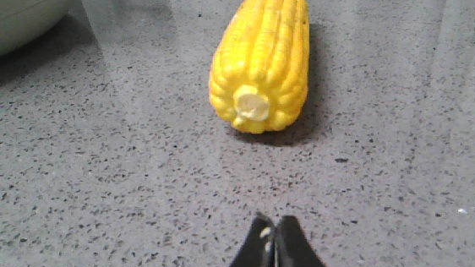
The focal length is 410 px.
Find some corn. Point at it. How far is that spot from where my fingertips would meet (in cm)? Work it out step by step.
Where the fingertips would meet: at (276, 245), depth ≈ 11.7 cm
Corn: at (260, 53), depth ≈ 19.8 cm
Ahead = object depth - fingertip depth = 19.8 - 11.7 = 8.1 cm
Right of the fingertips ≈ -0.7 cm
Down from the fingertips ≈ -7.0 cm
Straight-line distance = sqrt(ahead^2 + right^2 + down^2) = sqrt(8.1^2 + (-0.7)^2 + (-7.0)^2) = 10.7 cm
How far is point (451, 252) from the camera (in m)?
0.161
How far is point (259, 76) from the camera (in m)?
0.191
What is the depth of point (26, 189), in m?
0.195
